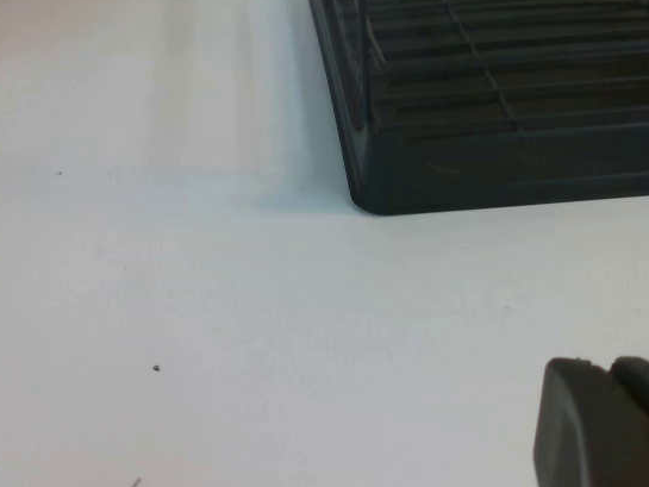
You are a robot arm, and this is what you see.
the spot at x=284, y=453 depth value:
0.26 m
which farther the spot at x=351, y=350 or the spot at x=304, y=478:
the spot at x=351, y=350
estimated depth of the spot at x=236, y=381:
0.29 m
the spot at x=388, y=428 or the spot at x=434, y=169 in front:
the spot at x=388, y=428
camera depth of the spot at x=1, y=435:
0.27 m
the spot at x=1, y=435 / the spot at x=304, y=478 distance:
0.12 m
